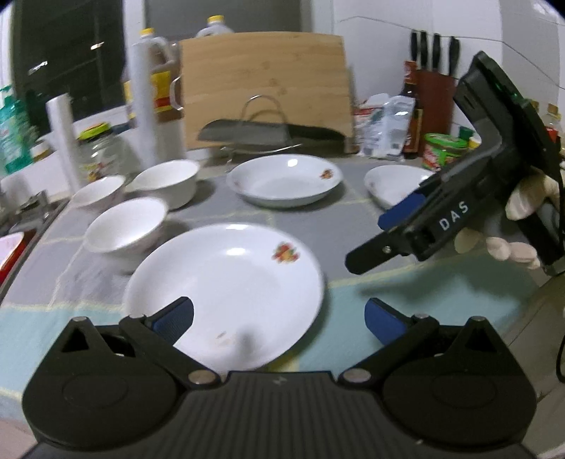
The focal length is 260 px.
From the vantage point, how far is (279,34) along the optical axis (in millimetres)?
437

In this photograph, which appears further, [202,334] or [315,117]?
[315,117]

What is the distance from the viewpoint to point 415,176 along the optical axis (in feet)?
1.368

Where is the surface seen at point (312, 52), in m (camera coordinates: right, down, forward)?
(0.068, -0.390, 0.460)

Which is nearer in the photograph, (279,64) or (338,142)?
(279,64)

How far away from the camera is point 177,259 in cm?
26.6

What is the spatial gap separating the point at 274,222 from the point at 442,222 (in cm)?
25.3

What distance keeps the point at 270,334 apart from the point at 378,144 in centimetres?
48.9

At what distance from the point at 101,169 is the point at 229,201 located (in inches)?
11.68

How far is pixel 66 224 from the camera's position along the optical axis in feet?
1.248

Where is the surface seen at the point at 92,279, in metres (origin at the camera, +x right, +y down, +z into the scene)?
(-0.233, 0.055, 0.264)

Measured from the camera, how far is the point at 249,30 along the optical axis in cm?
51.9

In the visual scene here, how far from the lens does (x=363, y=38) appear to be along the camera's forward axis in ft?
1.616

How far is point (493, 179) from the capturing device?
11.5cm

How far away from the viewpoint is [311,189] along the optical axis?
1.390 ft

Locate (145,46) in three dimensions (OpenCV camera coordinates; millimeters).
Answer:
(-256, -359, 353)

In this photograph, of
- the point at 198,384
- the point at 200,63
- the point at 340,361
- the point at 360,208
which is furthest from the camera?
the point at 200,63

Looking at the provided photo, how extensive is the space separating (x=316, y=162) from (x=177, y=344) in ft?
1.233

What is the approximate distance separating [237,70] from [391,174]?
0.360 meters

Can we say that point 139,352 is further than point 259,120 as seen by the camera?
No

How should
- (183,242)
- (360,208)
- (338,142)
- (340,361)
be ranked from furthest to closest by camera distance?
(338,142)
(360,208)
(183,242)
(340,361)

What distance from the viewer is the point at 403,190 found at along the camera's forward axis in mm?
421

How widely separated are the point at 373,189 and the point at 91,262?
1.408 ft
